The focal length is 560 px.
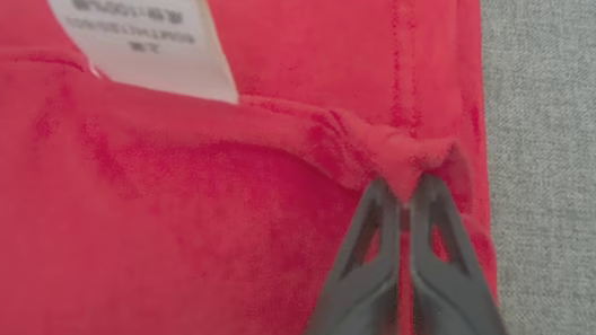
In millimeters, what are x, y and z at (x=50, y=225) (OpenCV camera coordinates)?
(-52, 12, 134)

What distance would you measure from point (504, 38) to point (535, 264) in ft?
0.211

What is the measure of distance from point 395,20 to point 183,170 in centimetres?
6.5

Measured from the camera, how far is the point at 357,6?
0.492 feet

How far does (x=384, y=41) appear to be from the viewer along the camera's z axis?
14.4 centimetres

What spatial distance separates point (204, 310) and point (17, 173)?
0.052 m

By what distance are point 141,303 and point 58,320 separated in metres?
0.016

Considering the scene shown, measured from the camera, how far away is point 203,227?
13.2cm

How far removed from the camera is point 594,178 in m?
0.129

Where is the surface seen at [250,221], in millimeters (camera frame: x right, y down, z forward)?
(-10, 12, 131)

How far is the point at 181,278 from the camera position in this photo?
0.128 meters

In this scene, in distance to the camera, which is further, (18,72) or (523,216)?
(18,72)

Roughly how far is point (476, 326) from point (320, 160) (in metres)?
0.067

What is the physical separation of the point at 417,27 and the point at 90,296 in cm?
9.9

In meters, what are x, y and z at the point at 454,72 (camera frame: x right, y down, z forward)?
(0.039, -0.024, 0.136)

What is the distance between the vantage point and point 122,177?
137 millimetres

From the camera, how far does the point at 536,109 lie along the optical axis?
0.451ft

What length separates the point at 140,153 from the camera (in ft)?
0.458

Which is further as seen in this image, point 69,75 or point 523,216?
point 69,75

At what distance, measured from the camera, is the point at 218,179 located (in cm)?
13.5
